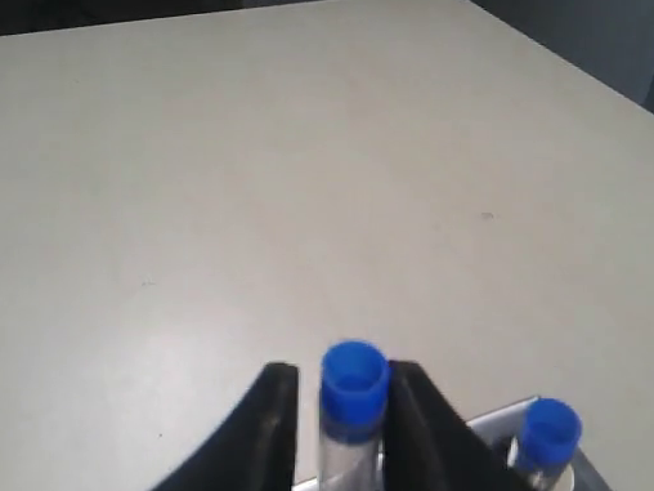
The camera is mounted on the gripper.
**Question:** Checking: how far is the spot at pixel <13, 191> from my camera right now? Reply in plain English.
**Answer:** About 41.5 centimetres.

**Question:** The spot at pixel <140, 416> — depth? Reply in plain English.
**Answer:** It's roughly 28.2 centimetres from the lens.

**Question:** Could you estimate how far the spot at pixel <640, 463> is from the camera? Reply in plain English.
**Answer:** Somewhere near 26.4 centimetres.

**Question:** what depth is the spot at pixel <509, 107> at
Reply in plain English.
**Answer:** 51.5 centimetres from the camera.

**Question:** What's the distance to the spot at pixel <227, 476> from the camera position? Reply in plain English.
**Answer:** 7.8 centimetres from the camera.

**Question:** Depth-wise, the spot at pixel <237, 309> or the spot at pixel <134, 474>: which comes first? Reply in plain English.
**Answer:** The closer one is the spot at pixel <134, 474>.

